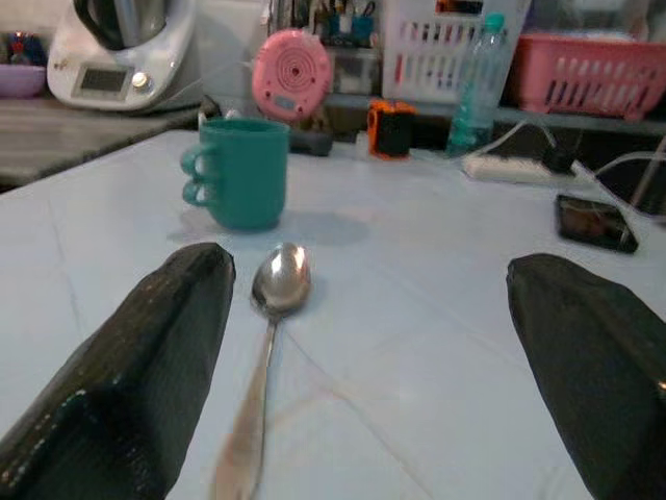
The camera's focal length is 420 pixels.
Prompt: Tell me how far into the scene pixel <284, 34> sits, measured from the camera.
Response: ~70.0 cm

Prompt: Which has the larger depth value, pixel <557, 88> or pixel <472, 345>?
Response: pixel <557, 88>

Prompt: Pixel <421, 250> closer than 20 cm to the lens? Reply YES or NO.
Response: NO

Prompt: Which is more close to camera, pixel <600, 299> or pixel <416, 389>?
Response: pixel <600, 299>

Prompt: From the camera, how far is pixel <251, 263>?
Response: ~34.1 cm

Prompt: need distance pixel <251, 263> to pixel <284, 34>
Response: ~51.1 cm

